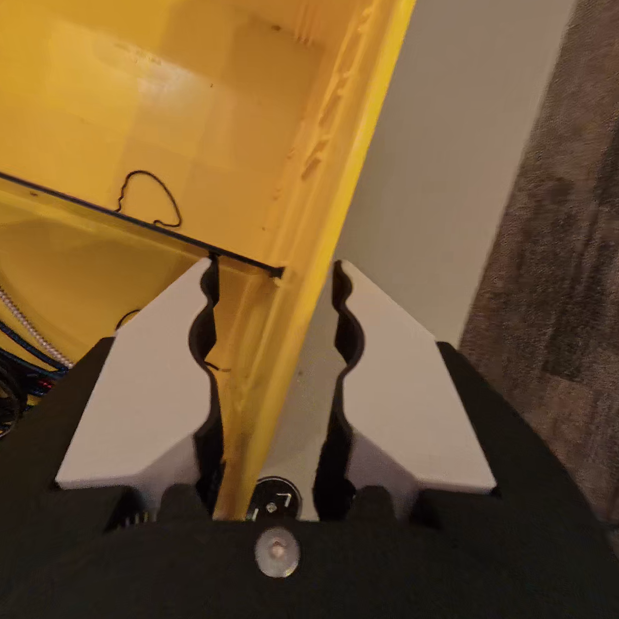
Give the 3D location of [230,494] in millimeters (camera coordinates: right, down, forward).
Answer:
(-26, 58, 118)

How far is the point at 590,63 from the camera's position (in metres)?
1.020

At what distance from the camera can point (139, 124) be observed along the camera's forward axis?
184 mm

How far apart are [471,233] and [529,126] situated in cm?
7.3

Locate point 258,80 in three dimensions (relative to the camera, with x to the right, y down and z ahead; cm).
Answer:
(-2.9, -12.5, 19.5)

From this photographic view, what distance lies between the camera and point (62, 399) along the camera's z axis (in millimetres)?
72

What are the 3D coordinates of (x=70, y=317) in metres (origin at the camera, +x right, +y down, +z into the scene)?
(-0.127, 0.003, 0.182)

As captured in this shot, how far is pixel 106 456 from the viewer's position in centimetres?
6.3

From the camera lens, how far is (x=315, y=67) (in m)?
0.198

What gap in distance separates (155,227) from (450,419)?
0.116 m

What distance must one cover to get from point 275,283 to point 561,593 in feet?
0.345

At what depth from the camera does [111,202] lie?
184 millimetres

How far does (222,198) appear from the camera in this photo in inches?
7.71

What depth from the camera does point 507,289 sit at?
3.343ft

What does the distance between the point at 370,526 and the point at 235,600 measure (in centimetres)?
2.0

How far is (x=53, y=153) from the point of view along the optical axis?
0.577 feet
